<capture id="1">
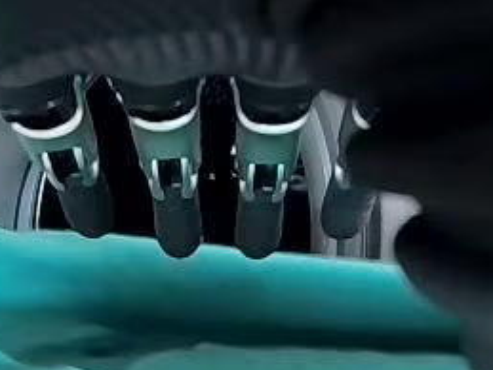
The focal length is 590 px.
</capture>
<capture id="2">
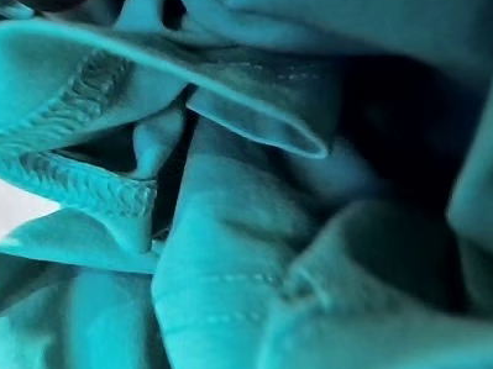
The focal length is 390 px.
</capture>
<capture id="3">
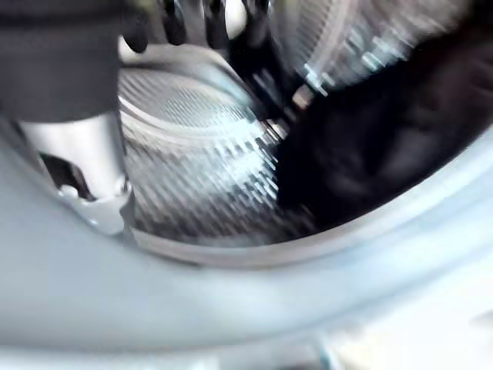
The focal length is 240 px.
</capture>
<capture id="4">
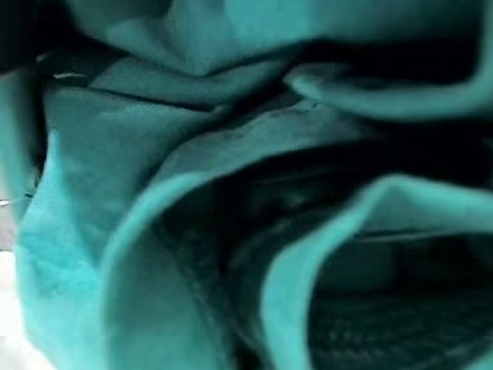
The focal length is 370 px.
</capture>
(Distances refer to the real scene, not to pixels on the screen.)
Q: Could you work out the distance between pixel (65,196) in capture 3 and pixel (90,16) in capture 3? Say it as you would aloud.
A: forty-three millimetres
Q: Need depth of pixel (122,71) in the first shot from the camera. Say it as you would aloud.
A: eighty-seven millimetres
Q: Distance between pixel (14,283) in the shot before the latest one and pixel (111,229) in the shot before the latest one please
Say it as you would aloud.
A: thirty-eight millimetres
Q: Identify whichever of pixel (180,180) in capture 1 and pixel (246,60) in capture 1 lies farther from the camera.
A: pixel (180,180) in capture 1
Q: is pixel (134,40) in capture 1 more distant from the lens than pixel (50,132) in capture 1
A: no
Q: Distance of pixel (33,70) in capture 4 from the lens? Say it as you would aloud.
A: sixty-eight millimetres
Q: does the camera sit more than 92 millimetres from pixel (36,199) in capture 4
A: no
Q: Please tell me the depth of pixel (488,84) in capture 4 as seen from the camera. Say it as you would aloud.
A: seventy millimetres
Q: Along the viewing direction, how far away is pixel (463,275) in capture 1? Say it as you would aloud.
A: sixty-three millimetres
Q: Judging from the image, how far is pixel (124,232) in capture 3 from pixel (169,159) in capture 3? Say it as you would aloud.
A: fifty-five millimetres
